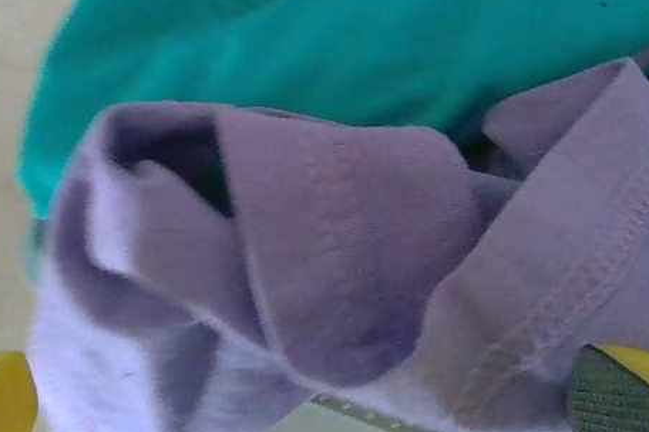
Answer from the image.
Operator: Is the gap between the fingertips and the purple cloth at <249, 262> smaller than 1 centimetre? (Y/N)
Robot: N
